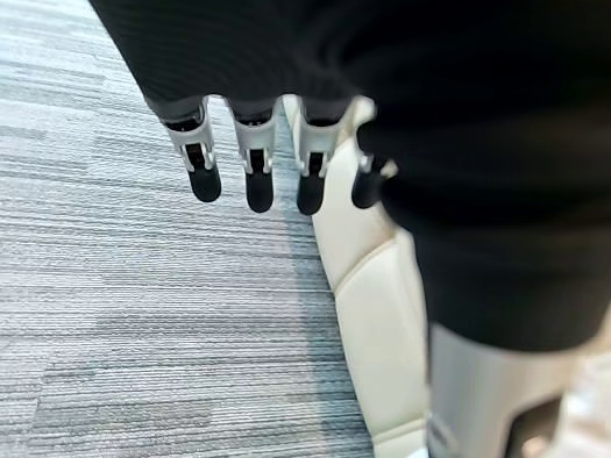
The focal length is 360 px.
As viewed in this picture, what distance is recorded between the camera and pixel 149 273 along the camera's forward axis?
0.526 metres

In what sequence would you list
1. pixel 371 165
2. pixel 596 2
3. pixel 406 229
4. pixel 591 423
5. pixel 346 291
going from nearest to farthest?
pixel 596 2, pixel 406 229, pixel 371 165, pixel 591 423, pixel 346 291

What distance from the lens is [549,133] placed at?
4.7 cm

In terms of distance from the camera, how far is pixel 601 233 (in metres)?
0.050

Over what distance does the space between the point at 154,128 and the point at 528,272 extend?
2.501 ft

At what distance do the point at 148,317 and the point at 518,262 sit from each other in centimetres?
50.7

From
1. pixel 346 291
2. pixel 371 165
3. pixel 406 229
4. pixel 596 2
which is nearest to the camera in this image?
pixel 596 2

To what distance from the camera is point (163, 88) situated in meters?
0.093

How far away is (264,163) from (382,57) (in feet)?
0.412

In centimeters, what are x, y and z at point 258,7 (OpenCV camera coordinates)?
(-0.8, -3.6, 6.4)

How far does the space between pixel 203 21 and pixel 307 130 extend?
3.09 inches

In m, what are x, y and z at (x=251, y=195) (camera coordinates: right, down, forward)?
(-0.029, -0.018, 0.203)

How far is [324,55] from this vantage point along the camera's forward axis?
0.066 m

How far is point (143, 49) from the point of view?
8.2cm

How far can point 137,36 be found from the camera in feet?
0.261

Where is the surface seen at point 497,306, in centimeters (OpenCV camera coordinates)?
(3.2, 1.3, 5.8)

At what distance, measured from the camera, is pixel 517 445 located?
0.070 meters

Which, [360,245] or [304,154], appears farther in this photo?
[360,245]

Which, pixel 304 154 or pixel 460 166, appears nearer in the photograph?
pixel 460 166

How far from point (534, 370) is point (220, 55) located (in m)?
0.086

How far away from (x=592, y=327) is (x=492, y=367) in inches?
0.70

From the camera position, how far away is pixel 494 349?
6.3 cm

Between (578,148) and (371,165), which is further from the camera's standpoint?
(371,165)
